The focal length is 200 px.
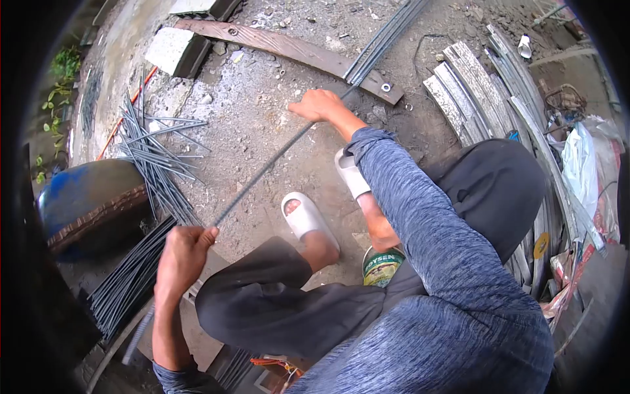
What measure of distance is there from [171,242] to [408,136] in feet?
2.13

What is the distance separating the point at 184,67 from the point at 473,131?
103.1 centimetres

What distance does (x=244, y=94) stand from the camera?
0.62m

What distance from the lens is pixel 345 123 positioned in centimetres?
35.1

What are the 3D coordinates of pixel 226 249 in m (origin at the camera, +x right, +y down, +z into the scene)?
(-0.449, 0.234, 0.818)

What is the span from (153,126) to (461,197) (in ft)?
3.93

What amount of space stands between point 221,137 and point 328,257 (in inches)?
23.36

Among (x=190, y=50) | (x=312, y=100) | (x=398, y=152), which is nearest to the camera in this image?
(x=398, y=152)

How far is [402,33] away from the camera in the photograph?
1.548 feet

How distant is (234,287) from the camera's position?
26.8cm

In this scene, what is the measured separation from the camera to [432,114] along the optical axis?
539 millimetres

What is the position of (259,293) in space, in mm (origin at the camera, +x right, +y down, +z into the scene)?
(-105, 151, 283)

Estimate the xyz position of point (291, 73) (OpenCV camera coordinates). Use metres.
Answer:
(-0.111, -0.411, 0.568)

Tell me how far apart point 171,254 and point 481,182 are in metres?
0.40

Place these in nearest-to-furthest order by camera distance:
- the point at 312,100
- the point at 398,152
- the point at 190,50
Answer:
the point at 398,152, the point at 312,100, the point at 190,50

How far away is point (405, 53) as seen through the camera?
495mm

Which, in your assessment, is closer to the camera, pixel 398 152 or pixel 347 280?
pixel 398 152

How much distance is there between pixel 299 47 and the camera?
1.608 feet

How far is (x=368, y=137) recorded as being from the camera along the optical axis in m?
0.31

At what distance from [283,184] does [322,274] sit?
38.8cm

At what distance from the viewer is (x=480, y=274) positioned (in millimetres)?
142

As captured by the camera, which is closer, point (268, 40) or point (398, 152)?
point (398, 152)

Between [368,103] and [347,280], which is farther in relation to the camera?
[347,280]
